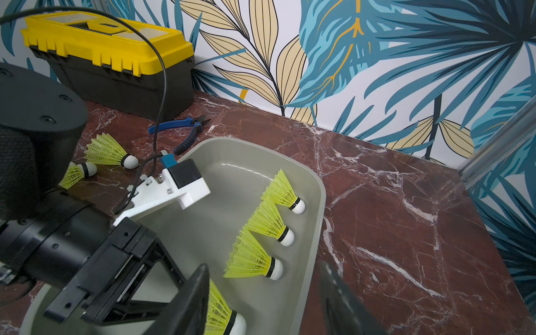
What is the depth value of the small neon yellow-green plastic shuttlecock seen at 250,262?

25.5 centimetres.

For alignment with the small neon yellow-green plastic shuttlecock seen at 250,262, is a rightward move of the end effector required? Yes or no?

No.

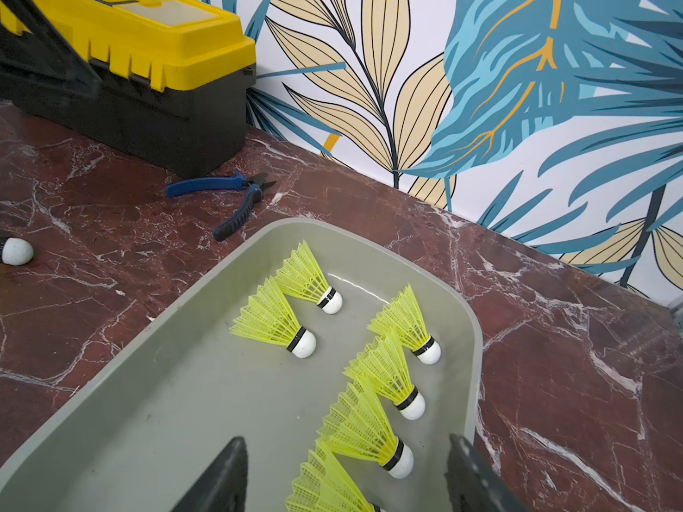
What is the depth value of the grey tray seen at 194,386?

28.2 centimetres.

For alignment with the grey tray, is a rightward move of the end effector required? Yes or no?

No.

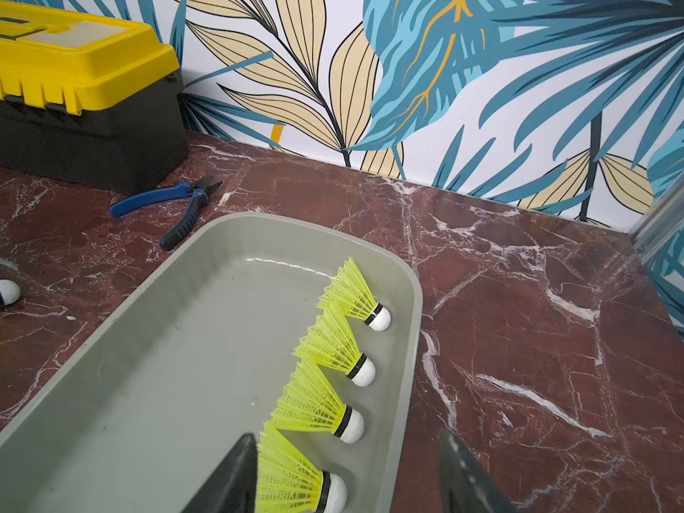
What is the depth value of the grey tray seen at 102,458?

25.5 centimetres.

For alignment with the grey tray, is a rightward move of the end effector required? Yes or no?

No.

